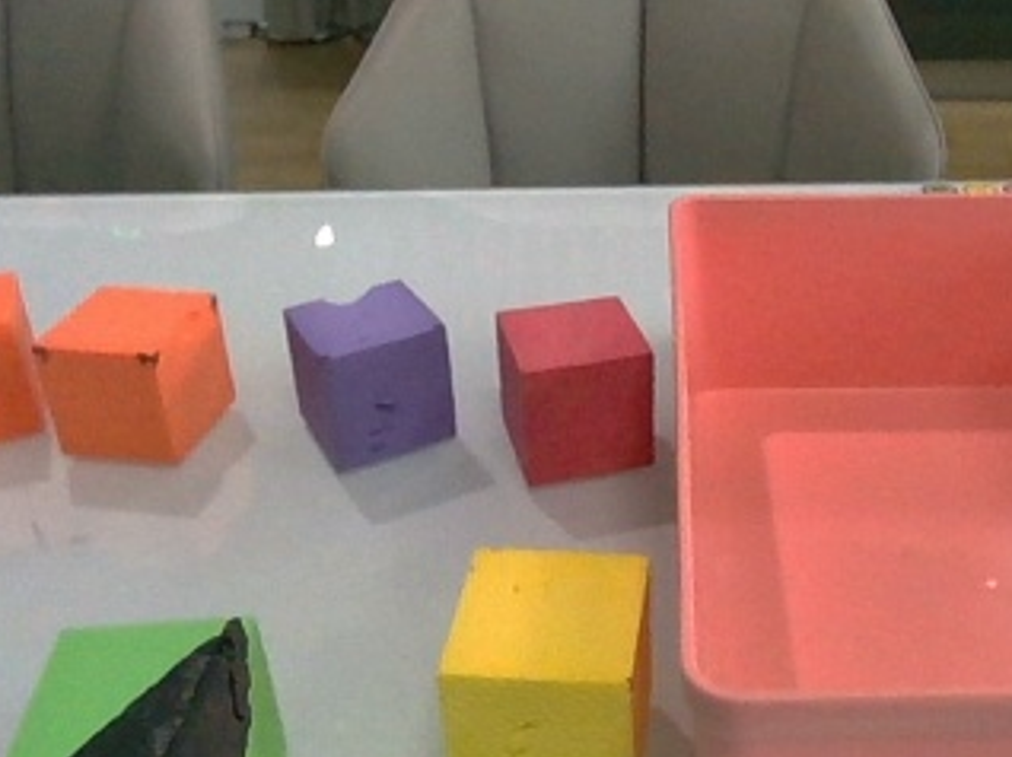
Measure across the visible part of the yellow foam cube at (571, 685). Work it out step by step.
Actual size ≈ 6.2 cm
Endpoints: (439, 678), (646, 689)
Size in the image = √((646 − 439)² + (689 − 678)²) = 207 px
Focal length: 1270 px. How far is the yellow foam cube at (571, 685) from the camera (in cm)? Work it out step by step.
Distance = focal length × actual size ÷ size in the image = 1270 × 6.2 ÷ 207 = 38.0 cm
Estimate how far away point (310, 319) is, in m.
0.579
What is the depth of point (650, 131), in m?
1.074
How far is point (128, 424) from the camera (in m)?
0.577
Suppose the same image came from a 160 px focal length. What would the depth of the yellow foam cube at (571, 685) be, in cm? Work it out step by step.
Distance = focal length × actual size ÷ size in the image = 160 × 6.2 ÷ 207 = 4.8 cm
